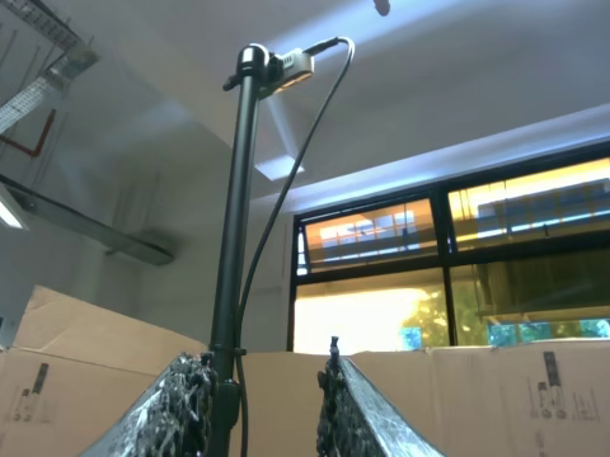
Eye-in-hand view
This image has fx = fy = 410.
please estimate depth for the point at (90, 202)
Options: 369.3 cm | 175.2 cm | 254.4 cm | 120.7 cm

369.3 cm

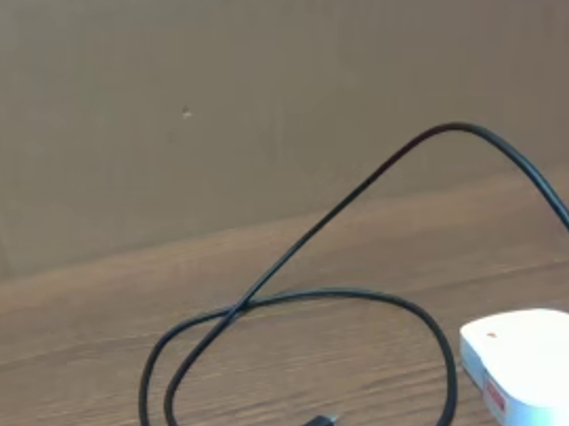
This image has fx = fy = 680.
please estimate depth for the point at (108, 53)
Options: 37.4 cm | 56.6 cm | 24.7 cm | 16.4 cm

56.6 cm

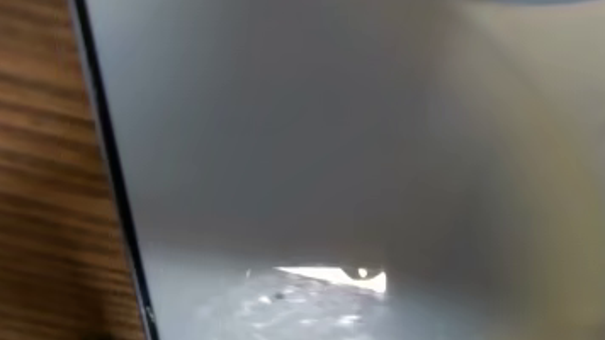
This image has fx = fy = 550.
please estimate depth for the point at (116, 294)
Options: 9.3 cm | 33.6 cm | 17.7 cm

9.3 cm

